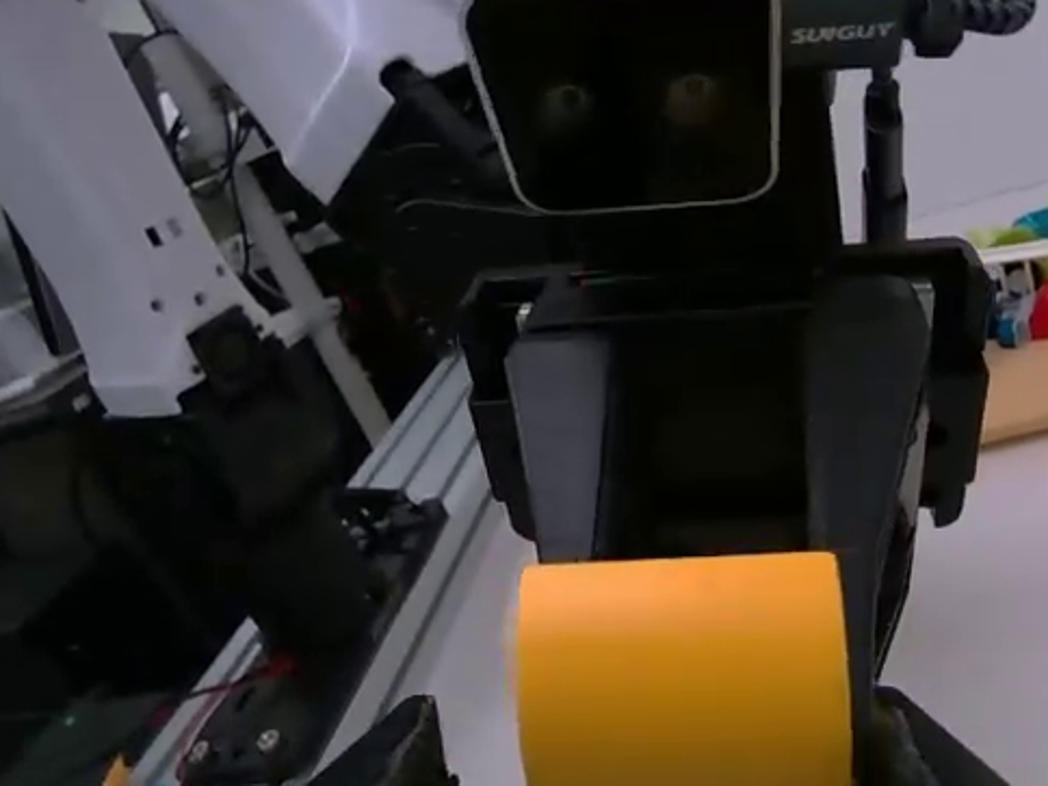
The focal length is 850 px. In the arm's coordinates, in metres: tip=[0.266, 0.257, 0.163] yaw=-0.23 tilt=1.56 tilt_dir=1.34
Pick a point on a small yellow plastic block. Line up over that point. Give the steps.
Small yellow plastic block: at (683, 683)
Spot straight below the gripper: (656, 739)
Gap right in the picture ≈ 0.008 m
Gap up in the picture ≈ -0.009 m, after correcting for the viewing angle (in raw pixels, the point is above the landing spot)
Picture right, in the arm's axes = (cos(yaw), sin(yaw)) = (cos(-0.23), sin(-0.23)) = (0.974, -0.228)
Picture up, in the arm's axes = (-sin(yaw), cos(yaw)) = (0.228, 0.974)
Move = gap right × picture right + gap up × picture up = 0.008 × (0.974, -0.228) + (-0.009) × (0.228, 0.974) = (0.006, -0.011) m
Goal = tip + move = (0.266, 0.257) + (0.006, -0.011) = (0.272, 0.246) m
Length of the move = √(0.006² + (-0.011)²) = 0.013 m
Lined up before moving (within 0.02 m)? 0.013 < 0.02, so yes
